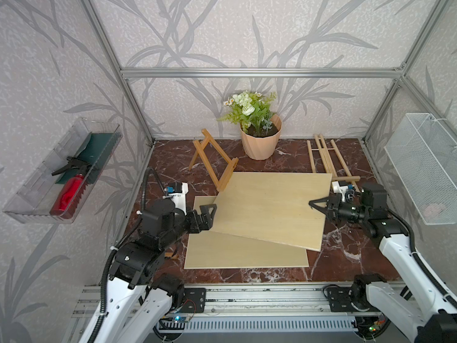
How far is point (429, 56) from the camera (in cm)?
85.4
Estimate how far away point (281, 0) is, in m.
0.782
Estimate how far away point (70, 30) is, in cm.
72.2
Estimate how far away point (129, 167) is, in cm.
107.6
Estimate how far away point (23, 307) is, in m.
0.570
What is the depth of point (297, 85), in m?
1.037
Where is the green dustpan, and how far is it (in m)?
(100, 149), 0.694 m
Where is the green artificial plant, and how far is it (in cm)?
(251, 109), 92.2 cm
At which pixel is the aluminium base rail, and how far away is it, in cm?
(301, 309), 73.7 cm
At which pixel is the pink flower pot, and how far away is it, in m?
(260, 143), 1.013 m
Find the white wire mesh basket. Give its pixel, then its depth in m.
(450, 189), 0.616 m
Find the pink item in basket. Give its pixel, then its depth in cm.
(430, 210), 72.7 cm
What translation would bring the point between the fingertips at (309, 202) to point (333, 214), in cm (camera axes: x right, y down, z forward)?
5.5, 2.2, -7.4
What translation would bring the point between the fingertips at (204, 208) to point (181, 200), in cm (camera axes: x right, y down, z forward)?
-4.5, -4.2, -9.1
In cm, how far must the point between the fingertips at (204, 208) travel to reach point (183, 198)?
11.0
